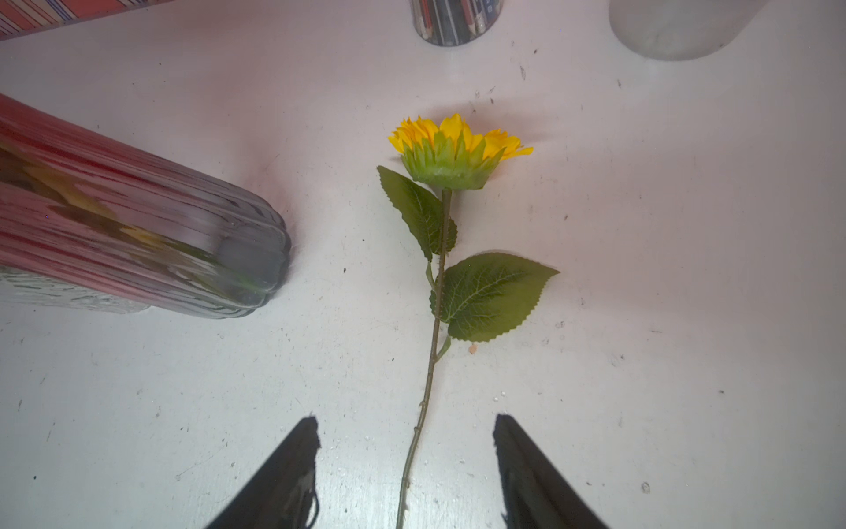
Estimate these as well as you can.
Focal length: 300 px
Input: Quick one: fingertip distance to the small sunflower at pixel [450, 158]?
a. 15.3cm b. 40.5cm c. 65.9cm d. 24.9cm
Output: a. 15.3cm
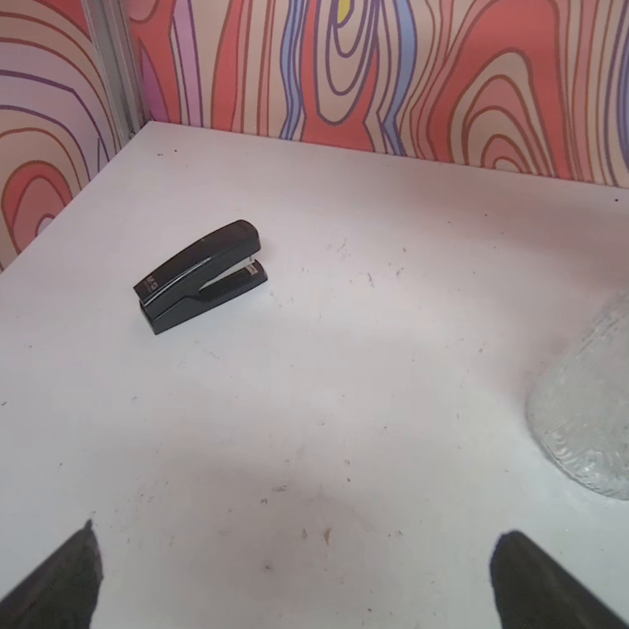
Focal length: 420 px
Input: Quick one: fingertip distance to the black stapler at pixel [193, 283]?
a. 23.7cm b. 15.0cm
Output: a. 23.7cm
